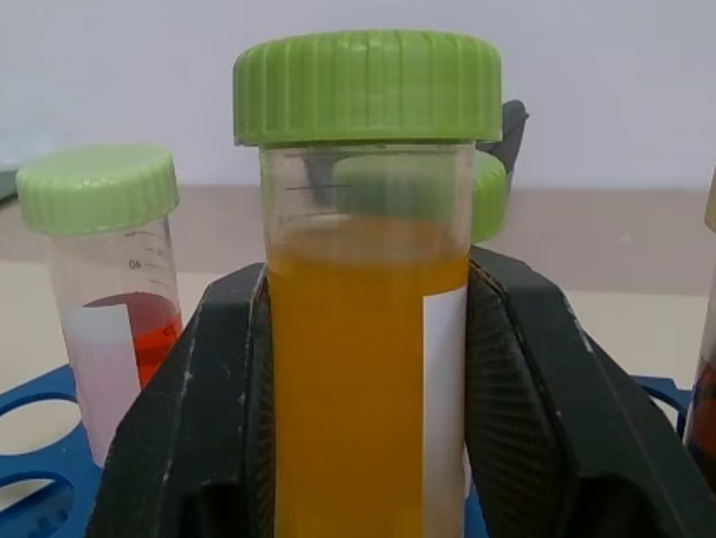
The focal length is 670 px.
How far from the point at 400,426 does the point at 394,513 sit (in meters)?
0.012

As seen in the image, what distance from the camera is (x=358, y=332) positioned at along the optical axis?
0.261 ft

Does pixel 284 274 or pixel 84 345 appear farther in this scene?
pixel 84 345

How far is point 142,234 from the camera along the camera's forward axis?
0.480 ft

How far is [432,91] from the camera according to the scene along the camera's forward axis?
73 mm

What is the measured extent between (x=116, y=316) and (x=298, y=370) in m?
0.082

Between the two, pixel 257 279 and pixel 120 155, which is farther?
pixel 120 155

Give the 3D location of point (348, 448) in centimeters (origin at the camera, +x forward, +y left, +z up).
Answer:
(8.3, 0.1, -2.2)

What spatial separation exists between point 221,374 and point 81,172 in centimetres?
9.3

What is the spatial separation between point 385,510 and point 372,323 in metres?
0.024

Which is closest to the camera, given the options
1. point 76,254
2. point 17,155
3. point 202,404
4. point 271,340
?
point 202,404

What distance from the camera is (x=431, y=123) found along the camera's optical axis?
7.4 centimetres

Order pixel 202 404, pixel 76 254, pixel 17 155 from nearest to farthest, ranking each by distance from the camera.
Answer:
pixel 202 404 → pixel 76 254 → pixel 17 155

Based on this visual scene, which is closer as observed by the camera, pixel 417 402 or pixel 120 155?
pixel 417 402

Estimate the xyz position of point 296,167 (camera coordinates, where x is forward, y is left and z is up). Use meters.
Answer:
(0.079, 0.007, 0.012)

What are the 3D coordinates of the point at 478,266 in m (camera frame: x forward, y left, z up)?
(0.088, -0.015, 0.000)

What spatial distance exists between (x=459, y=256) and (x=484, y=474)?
0.027 metres

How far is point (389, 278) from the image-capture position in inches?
3.08

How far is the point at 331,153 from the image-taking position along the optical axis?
76 millimetres

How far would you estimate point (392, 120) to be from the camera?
0.073 metres

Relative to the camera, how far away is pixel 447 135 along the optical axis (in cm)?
7.5

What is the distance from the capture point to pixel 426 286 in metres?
0.080
